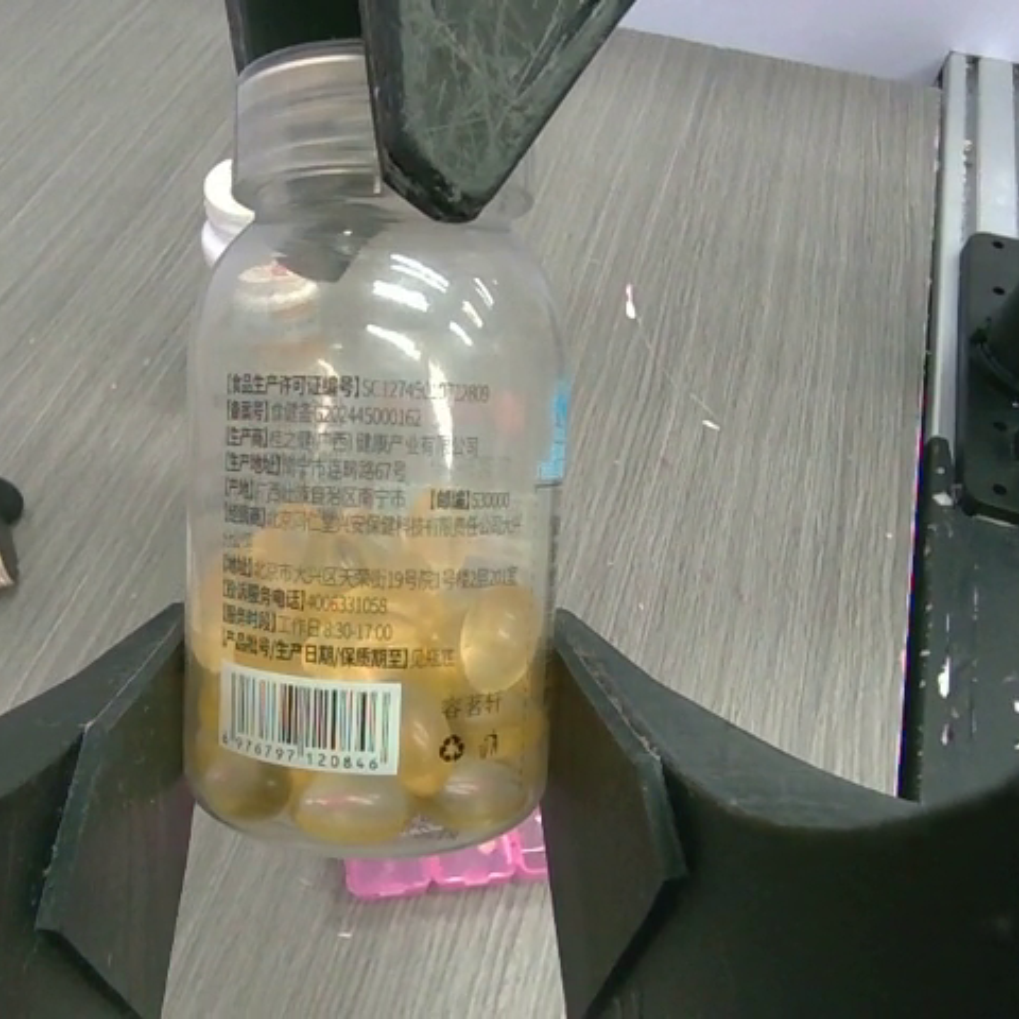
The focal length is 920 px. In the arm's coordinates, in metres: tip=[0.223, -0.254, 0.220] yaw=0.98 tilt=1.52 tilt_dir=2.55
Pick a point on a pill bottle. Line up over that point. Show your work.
Pill bottle: pixel (372, 531)
Going straight down, the gripper lands at: (360, 624)
Offset right in the picture: about 0.003 m
Offset up in the picture: about -0.016 m (as if seen from straight overhead; perspective puts the point's pixel above the landing spot)
Picture right, in the arm's axes = (cos(yaw), sin(yaw)) = (cos(0.98), sin(0.98)) = (0.557, 0.830)
Picture up, in the arm's axes = (-sin(yaw), cos(yaw)) = (-0.830, 0.557)
Move = offset right * picture right + offset up * picture up = 0.003 * (0.557, 0.830) + (-0.016) * (-0.830, 0.557) = (0.015, -0.006) m
Target = tip + move = (0.223, -0.254) + (0.015, -0.006) = (0.238, -0.260) m
Distance to move = sqrt(0.015^2 + (-0.006)^2) = 0.016 m
Already lined up (within 0.02 m)? 0.016 < 0.02, so yes
